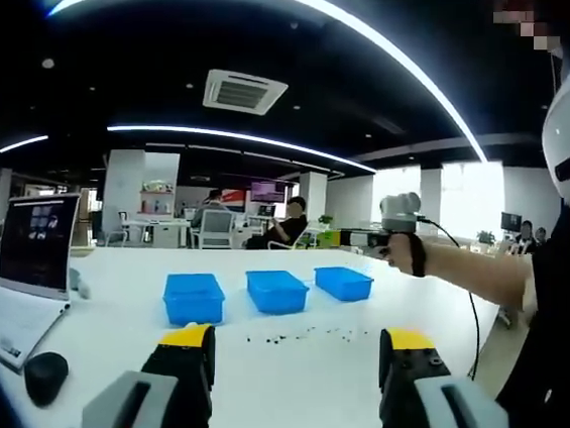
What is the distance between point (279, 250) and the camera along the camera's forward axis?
1262 millimetres

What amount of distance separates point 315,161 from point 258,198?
2063 mm

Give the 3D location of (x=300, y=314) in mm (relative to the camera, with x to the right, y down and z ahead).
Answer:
(32, 217, 425)

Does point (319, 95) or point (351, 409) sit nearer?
point (351, 409)

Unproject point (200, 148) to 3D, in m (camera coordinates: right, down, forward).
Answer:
(-2.045, -1.601, 4.703)

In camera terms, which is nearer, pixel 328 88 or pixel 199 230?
pixel 328 88

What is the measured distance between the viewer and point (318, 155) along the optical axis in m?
4.848

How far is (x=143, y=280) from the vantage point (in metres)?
0.511

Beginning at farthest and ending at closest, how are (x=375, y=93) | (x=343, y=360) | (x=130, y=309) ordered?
(x=375, y=93) > (x=130, y=309) > (x=343, y=360)

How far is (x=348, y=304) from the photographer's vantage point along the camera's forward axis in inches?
19.35

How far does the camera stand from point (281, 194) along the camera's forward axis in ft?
11.742

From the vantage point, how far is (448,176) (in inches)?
139.68

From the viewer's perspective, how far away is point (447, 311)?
0.402 m

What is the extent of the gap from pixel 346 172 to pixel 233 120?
10.089ft

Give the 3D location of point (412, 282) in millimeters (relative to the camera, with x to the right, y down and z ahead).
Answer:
(495, 257, 691)

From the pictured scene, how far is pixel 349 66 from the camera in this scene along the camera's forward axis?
1.797m

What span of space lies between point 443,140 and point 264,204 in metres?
3.506

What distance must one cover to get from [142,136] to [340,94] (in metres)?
3.969

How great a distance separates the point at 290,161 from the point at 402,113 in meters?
2.952

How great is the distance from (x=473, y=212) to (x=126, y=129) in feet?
23.416

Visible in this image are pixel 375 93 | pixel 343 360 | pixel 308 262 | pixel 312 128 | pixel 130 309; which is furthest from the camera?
pixel 312 128

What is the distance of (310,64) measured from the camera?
1.854m

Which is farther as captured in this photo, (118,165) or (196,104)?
(118,165)
